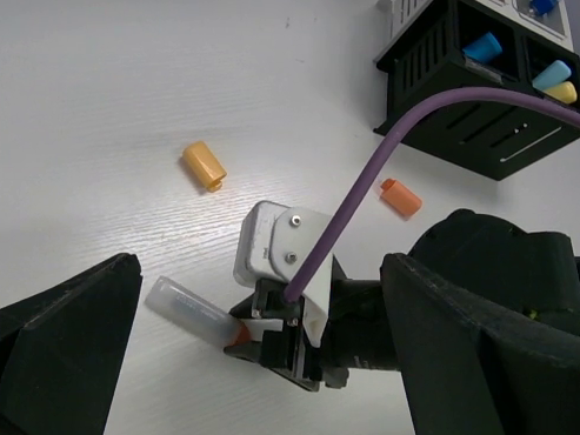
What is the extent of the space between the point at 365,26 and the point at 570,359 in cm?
59.3

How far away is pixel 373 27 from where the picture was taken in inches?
23.48

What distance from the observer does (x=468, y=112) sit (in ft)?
1.559

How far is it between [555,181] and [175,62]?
0.525 metres

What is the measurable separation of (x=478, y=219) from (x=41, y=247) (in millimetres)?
299

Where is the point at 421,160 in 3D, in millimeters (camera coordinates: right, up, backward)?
(154, 67, -542)

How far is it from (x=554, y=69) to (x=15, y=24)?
0.543 meters

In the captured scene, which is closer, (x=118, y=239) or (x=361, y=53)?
(x=118, y=239)

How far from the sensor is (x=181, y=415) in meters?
0.336

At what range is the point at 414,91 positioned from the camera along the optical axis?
1.560ft

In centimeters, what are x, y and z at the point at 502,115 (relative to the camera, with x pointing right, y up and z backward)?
(21.8, 10.4, -47.3)

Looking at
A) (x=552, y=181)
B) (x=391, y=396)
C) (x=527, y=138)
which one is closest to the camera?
(x=391, y=396)

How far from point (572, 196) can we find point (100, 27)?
628 mm

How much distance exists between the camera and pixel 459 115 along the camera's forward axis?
482 millimetres

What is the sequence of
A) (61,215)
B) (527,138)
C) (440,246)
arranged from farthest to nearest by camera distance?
1. (527,138)
2. (61,215)
3. (440,246)

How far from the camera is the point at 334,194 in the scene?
1.543 ft

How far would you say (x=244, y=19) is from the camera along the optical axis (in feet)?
1.661

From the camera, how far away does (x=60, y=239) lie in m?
0.344

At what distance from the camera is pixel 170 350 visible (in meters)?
0.349

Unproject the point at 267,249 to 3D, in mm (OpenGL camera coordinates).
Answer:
(-11, -15, -219)

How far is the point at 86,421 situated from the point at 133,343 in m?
0.245

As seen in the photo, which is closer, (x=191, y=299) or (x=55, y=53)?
(x=191, y=299)

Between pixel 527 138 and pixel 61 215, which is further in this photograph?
pixel 527 138
